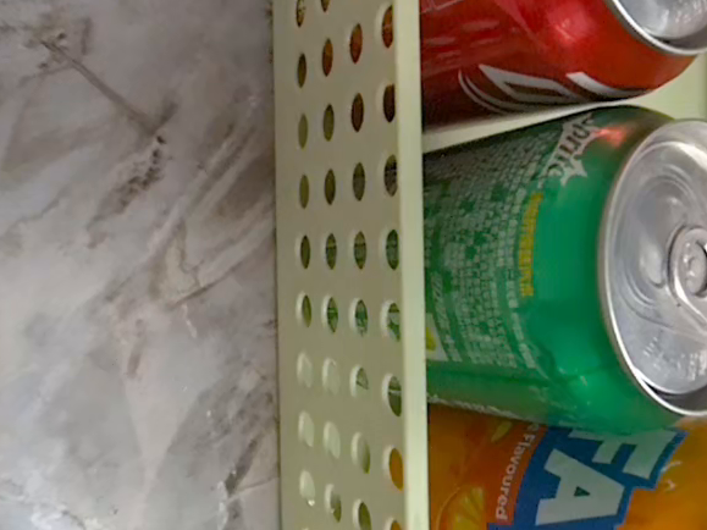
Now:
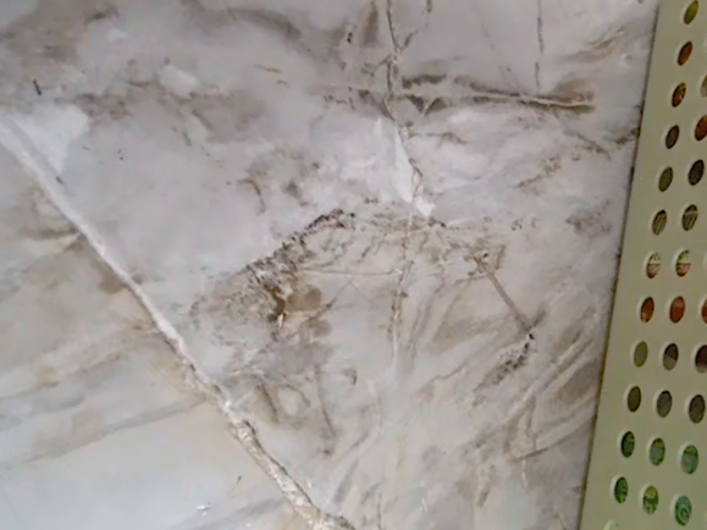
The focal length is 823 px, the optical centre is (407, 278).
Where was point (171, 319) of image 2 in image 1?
out of view
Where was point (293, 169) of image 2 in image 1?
out of view
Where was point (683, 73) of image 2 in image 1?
out of view
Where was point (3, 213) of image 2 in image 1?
out of view
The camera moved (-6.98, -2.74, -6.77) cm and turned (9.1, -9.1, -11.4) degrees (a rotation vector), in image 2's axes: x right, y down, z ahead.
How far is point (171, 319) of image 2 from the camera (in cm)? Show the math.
In image 1: out of view, so can't triangulate
Estimated depth ≈ 24.6 cm
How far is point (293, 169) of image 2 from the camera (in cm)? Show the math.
In image 1: out of view, so can't triangulate
Estimated depth ≈ 26.2 cm
